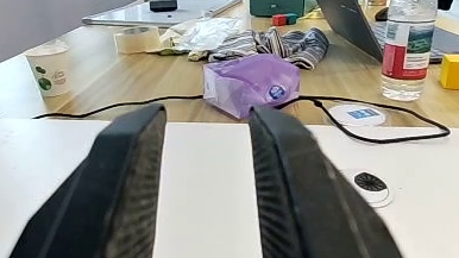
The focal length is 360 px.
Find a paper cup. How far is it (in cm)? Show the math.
Position in the image: (48, 58)
Edges: (35, 76), (67, 63)
Size in the image = √((67 - 35)² + (76 - 63)²) = 35 px
Actual size ≈ 6.0 cm
Depth = focal length × actual size / size in the image = 360 × 6.0 / 35 = 61.7 cm
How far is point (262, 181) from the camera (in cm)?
8.2
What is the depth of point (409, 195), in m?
0.34
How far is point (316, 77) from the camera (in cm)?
68.4
